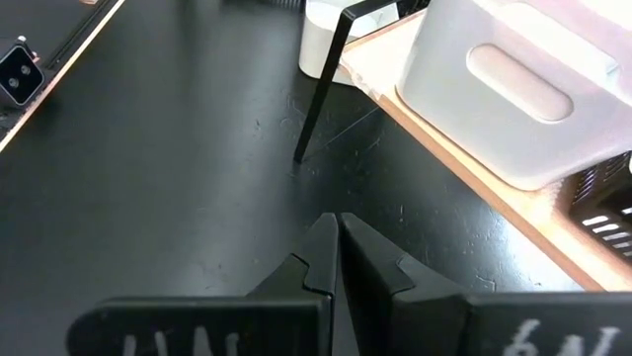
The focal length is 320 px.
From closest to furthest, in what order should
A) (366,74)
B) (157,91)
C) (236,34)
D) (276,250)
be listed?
1. (366,74)
2. (276,250)
3. (157,91)
4. (236,34)

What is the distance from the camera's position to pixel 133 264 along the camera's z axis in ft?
0.897

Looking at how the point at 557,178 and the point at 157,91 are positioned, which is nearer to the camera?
the point at 557,178

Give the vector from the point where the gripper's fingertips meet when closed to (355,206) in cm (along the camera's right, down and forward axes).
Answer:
(3.5, 1.3, 24.4)

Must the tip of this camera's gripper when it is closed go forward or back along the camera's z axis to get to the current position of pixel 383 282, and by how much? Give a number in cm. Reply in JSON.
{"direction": "back", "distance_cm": 4.6}

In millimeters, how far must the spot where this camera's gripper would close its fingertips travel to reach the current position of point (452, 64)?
135

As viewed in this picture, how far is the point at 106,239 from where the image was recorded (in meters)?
0.278

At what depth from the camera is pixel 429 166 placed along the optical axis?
1.333ft

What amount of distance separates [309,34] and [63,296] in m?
0.357

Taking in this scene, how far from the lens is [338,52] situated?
24.0 centimetres

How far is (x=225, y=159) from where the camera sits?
13.59 inches

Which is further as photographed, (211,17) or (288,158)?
(211,17)

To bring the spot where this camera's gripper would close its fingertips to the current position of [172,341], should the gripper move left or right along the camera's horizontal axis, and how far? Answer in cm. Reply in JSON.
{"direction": "left", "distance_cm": 2.7}

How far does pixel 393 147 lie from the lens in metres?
0.408

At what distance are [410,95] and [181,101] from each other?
26.5cm

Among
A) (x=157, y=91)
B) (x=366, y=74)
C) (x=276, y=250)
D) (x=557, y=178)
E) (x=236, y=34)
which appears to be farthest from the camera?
(x=236, y=34)

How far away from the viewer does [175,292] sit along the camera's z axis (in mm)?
270

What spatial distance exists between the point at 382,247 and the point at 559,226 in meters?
0.193

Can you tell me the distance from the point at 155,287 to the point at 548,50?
310 mm

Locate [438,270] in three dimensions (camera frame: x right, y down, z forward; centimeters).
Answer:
(13.1, 9.7, 33.6)

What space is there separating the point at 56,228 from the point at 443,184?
15.75 inches

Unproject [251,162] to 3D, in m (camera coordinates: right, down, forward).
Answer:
(-0.067, -0.016, 0.350)

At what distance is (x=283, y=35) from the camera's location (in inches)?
18.51

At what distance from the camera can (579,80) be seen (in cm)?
15.0

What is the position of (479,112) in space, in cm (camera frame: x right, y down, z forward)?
(10.1, -3.9, 19.5)

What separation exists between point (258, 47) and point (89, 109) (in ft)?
0.722
